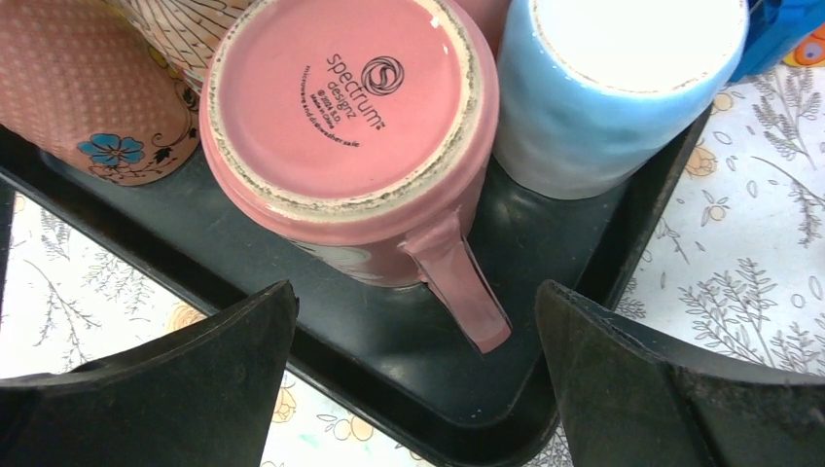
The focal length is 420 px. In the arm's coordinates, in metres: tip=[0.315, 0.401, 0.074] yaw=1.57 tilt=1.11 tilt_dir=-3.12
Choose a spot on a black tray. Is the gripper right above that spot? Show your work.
Black tray: at (462, 404)
Where the gripper would land: (424, 305)
Gap right in the picture ≈ 0.018 m
Gap up in the picture ≈ -0.048 m
Picture right, in the arm's axes = (cos(yaw), sin(yaw)) = (cos(1.57), sin(1.57)) = (0.001, 1.000)
Picture up, in the arm's axes = (-sin(yaw), cos(yaw)) = (-1.000, 0.001)
Move = gap right · picture right + gap up · picture up = 0.018 · (0.001, 1.000) + (-0.048) · (-1.000, 0.001) = (0.048, 0.018) m
New position = tip + move = (0.315, 0.401) + (0.048, 0.018) = (0.363, 0.419) m
Distance to move = √(0.048² + 0.018²) = 0.051 m
Lined up (within 0.02 m)? 0.051 ≥ 0.02, so no
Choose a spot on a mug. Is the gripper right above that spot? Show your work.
Mug: at (350, 112)
Where the gripper would land: (424, 305)
Gap right in the picture ≈ -0.013 m
Gap up in the picture ≈ 0.042 m
Picture right, in the arm's axes = (cos(yaw), sin(yaw)) = (cos(1.57), sin(1.57)) = (0.001, 1.000)
Picture up, in the arm's axes = (-sin(yaw), cos(yaw)) = (-1.000, 0.001)
Move = gap right · picture right + gap up · picture up = -0.013 · (0.001, 1.000) + 0.042 · (-1.000, 0.001) = (-0.042, -0.013) m
New position = tip + move = (0.315, 0.401) + (-0.042, -0.013) = (0.273, 0.388) m
Distance to move = √((-0.042)² + (-0.013)²) = 0.044 m
Lined up (within 0.02 m)? 0.044 ≥ 0.02, so no
